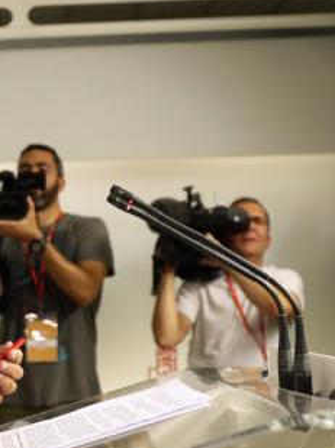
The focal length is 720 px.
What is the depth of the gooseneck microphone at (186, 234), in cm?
102.1
